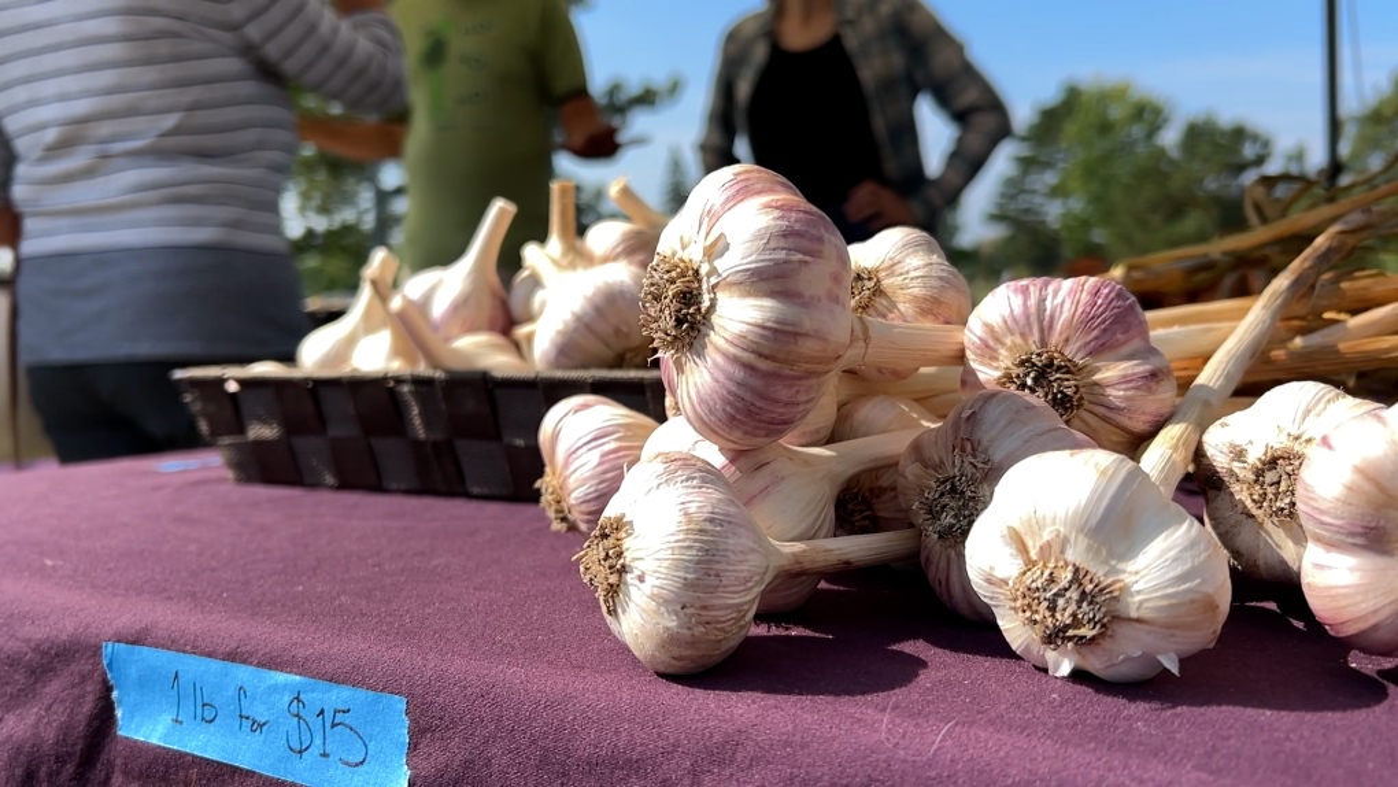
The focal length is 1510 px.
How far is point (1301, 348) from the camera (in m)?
0.499
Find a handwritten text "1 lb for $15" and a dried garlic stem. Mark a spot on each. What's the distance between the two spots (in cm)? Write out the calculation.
Handwritten text "1 lb for $15": at (269, 725), depth: about 42.5 cm
Dried garlic stem: at (844, 553), depth: about 41.2 cm
Offset in the image plane: about 16.8 cm
Depth offset = 42.5 - 41.2 = 1.3 cm
Distance = sqrt(offset in the image plane^2 + depth offset^2) = sqrt(16.8^2 + 1.3^2) = 16.9 cm
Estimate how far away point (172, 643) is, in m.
0.451
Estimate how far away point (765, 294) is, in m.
0.381
